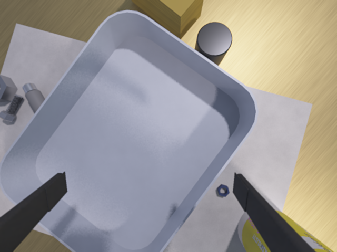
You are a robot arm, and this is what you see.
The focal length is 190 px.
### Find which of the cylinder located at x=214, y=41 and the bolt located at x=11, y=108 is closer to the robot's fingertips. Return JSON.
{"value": "cylinder"}

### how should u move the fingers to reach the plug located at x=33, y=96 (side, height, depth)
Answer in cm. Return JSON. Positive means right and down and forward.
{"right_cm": -15.6, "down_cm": -4.5, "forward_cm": 13.4}

